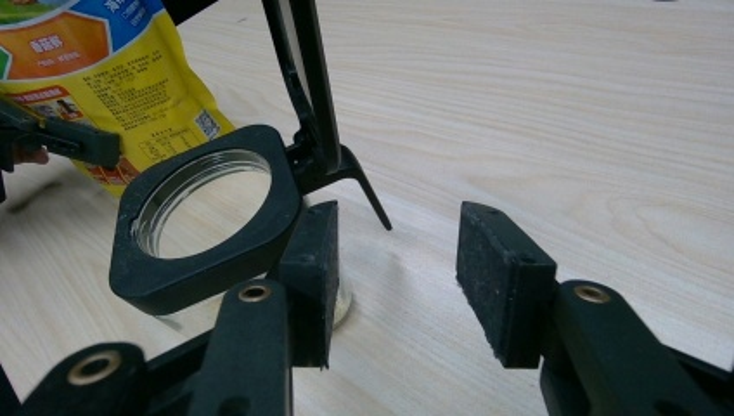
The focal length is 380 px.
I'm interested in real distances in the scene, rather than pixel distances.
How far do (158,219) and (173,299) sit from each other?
5.1 cm

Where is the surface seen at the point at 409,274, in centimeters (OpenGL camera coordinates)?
(2.3, -3.6, -20.0)

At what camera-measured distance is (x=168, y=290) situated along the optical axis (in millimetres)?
124

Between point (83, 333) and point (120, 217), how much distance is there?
0.393ft

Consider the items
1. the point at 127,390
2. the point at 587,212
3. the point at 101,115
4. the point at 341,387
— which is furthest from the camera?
the point at 101,115

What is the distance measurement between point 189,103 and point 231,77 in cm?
14.4

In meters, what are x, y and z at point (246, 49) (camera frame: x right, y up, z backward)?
(-0.136, 0.180, -0.426)

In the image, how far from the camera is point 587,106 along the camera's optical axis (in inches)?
9.89

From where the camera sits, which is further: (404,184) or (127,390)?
(404,184)

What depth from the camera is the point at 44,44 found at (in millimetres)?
206

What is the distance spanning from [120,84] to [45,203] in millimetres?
165

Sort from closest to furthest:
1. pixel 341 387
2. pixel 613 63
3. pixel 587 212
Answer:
pixel 341 387 < pixel 587 212 < pixel 613 63

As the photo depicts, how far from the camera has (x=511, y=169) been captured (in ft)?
0.757

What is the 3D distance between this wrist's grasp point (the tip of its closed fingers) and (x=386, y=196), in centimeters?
12.7

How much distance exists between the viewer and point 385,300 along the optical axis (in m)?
0.193

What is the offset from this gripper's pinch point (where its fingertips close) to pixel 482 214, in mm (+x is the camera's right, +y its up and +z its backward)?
(20, 5, 18)

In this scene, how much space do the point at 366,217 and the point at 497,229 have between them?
14.9 cm

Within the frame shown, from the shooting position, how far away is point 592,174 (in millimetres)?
215

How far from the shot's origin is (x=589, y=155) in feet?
0.737

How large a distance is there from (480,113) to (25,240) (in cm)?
36.0

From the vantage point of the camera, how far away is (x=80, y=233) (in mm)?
281

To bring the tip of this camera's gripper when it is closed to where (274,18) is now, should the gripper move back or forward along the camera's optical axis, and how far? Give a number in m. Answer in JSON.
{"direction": "forward", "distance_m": 0.027}

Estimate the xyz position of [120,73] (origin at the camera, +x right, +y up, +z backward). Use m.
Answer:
(-0.149, 0.081, -0.226)

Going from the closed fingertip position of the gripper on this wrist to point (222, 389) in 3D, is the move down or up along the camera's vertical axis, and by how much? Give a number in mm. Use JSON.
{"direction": "down", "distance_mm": 18}

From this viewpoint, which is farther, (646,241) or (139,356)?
(646,241)

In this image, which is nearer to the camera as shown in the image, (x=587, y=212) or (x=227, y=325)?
(x=227, y=325)

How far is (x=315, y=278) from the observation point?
7.4 centimetres
